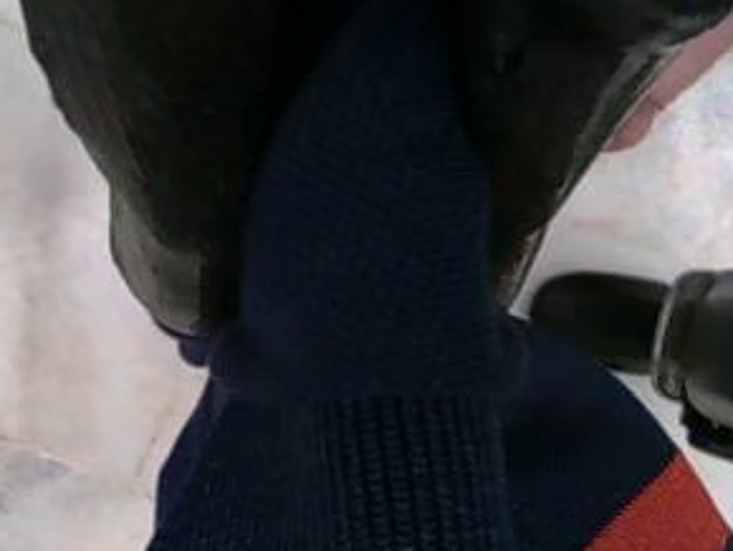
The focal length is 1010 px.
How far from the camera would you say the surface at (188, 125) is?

6.2 centimeters

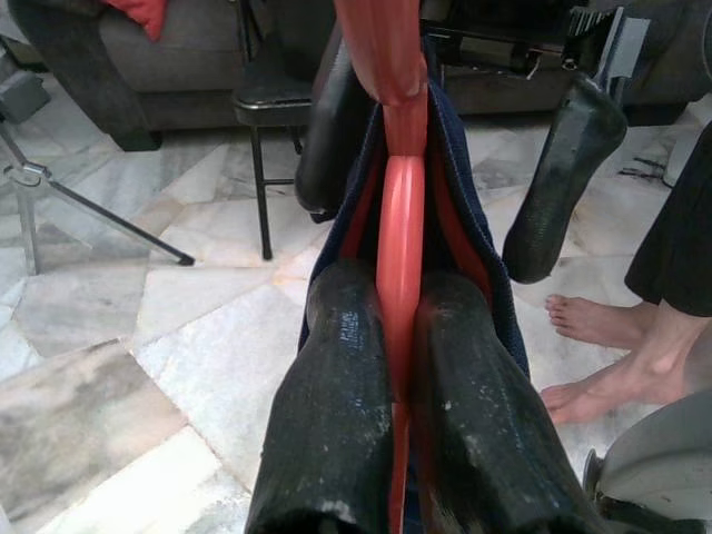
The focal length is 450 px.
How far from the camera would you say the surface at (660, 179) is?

107.7 centimeters

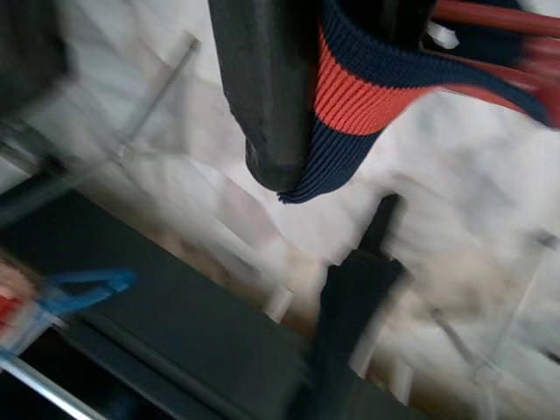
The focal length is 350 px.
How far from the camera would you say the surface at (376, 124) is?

6.4 centimeters

